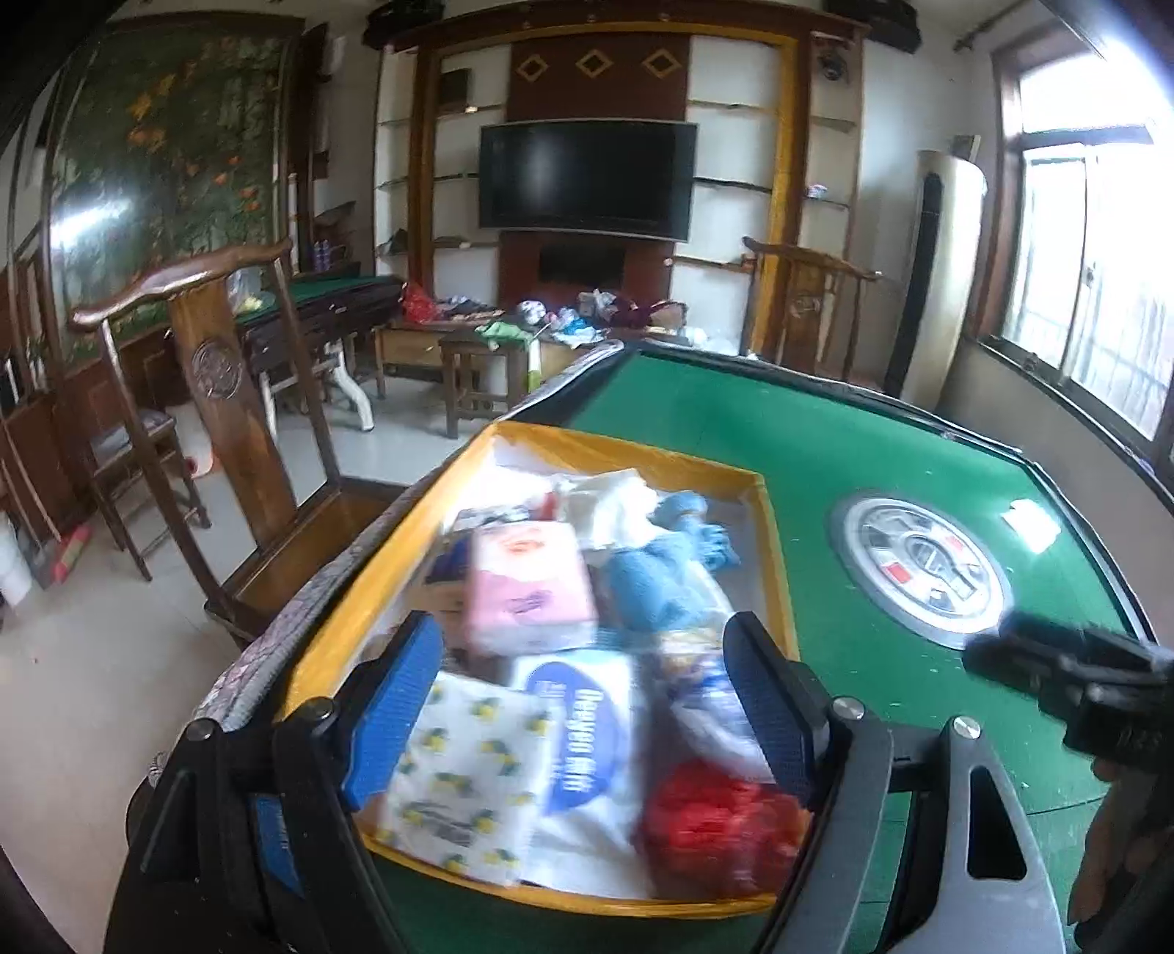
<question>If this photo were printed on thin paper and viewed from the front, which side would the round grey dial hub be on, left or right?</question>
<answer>Right.</answer>
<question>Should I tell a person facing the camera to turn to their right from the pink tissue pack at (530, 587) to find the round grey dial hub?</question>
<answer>No.</answer>
